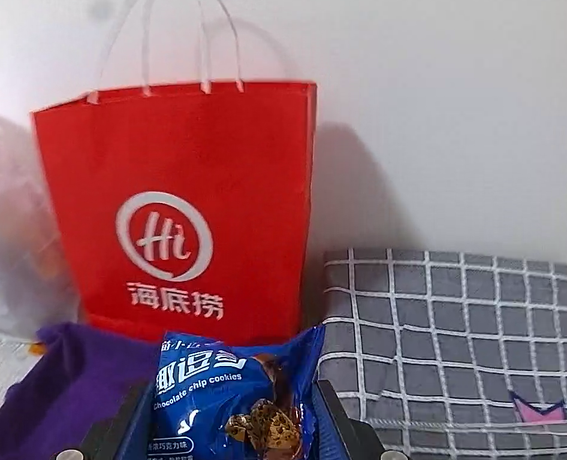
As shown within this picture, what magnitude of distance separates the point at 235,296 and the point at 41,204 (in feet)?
0.80

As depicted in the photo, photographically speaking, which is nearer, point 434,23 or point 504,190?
point 434,23

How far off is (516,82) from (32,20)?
0.56 metres

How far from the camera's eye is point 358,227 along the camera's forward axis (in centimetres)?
41.1

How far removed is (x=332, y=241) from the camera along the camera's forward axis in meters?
0.42

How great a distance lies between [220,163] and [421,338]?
24.2 cm

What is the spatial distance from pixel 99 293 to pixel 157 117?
0.19 meters

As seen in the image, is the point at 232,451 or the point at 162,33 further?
the point at 162,33

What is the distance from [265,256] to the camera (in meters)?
0.29

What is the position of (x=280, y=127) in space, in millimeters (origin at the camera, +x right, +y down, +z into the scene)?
(0, -70, 243)

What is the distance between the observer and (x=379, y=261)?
1.279ft

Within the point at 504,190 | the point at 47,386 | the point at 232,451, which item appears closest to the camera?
the point at 232,451

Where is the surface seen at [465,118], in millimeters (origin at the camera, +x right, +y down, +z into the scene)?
(194, -124, 347)

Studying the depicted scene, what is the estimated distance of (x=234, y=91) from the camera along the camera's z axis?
0.772ft

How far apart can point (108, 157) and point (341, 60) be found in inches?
9.34

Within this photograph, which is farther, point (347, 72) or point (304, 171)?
point (347, 72)

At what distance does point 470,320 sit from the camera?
13.66 inches

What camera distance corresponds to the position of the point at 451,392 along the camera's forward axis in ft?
0.92

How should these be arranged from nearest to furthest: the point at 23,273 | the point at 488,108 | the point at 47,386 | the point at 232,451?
the point at 232,451
the point at 47,386
the point at 23,273
the point at 488,108

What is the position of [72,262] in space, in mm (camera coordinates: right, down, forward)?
(-204, 25, 317)

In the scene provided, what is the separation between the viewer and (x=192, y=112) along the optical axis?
0.795 feet

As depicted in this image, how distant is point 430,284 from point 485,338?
0.276ft

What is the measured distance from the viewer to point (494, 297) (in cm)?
35.6
